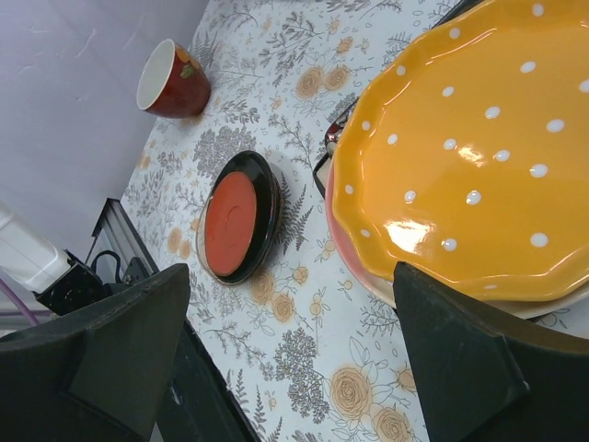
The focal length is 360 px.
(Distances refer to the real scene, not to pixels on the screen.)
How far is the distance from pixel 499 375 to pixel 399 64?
0.24 metres

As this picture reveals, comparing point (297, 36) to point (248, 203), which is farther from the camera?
point (297, 36)

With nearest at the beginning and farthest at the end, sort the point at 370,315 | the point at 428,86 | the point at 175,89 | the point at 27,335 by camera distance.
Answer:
the point at 27,335
the point at 428,86
the point at 370,315
the point at 175,89

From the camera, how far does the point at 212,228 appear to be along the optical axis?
0.45m

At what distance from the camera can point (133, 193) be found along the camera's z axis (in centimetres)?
69.4

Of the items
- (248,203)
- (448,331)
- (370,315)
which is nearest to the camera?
(448,331)

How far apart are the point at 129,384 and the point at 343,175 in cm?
20.6

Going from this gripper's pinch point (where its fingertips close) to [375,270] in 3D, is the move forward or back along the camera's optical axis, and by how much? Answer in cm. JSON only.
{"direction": "forward", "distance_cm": 7.2}

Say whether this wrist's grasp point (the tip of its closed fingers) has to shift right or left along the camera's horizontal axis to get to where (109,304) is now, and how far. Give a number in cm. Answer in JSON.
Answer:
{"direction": "left", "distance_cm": 4.8}

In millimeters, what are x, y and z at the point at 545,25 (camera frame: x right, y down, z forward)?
(147, -118, 211)

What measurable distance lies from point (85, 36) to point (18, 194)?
1.022 feet

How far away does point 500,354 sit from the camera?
0.07 m

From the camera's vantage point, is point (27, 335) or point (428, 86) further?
point (428, 86)

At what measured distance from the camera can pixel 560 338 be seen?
7.4cm

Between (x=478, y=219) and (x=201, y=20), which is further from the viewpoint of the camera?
(x=201, y=20)

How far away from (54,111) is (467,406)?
2.488 ft

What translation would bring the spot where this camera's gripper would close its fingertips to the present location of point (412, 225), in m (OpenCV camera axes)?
(0.077, -0.019, 0.081)

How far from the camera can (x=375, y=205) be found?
254 millimetres

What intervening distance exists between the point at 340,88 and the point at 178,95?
26.4cm

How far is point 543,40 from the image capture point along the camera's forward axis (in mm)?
211

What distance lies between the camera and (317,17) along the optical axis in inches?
17.05

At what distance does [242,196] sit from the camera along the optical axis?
40.4 cm

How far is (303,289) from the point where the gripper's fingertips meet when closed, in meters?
0.21

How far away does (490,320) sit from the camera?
8.6cm

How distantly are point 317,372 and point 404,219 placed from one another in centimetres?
17.0

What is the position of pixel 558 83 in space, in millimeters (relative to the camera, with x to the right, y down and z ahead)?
(146, -79, 198)

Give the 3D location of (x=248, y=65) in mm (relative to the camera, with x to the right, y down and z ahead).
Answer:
(-67, -228, 516)
